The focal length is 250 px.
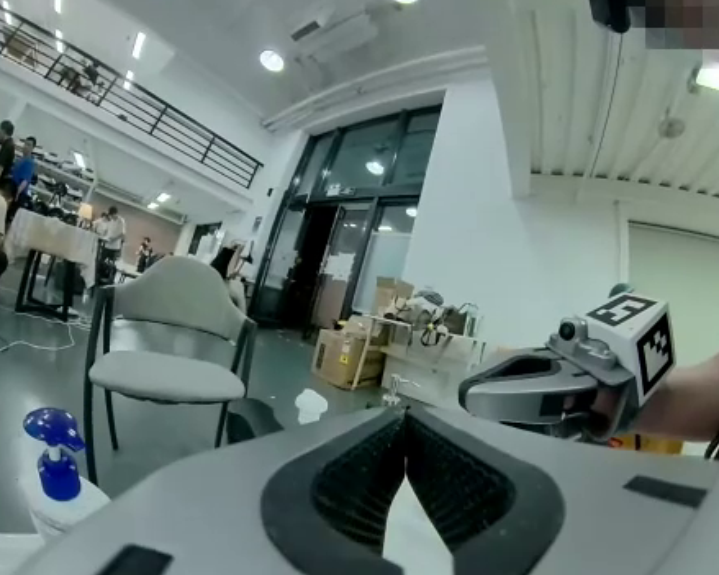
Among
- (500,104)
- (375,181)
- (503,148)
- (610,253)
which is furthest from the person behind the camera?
(375,181)

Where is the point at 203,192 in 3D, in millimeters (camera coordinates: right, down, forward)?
(-3445, -2029, 4923)

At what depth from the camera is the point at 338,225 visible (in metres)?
4.160

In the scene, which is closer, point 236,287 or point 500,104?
point 500,104

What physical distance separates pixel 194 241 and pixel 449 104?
25.966ft

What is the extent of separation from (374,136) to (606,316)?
5117 mm

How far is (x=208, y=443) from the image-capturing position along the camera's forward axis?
0.953 m

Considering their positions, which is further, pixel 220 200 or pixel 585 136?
pixel 220 200

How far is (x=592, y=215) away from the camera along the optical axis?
1752 mm

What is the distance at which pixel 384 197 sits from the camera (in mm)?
3647

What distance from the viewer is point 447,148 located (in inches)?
113.82

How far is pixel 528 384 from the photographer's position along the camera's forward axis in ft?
0.492

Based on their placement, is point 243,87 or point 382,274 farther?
point 243,87

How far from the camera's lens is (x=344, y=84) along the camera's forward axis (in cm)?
386.9

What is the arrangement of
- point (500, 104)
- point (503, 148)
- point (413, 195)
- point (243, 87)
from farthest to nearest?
point (243, 87)
point (413, 195)
point (503, 148)
point (500, 104)

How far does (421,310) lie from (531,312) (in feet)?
3.666

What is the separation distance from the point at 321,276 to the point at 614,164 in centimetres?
409.0

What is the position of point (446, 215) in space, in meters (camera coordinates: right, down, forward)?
(1.002, -0.855, 2.708)

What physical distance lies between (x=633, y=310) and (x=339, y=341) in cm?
226.6

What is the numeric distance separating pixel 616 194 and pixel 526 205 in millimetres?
976

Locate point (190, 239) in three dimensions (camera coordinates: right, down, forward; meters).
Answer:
(-5.425, -1.477, 7.312)

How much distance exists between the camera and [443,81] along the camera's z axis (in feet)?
10.606

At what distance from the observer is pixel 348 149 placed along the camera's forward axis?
4.697 m
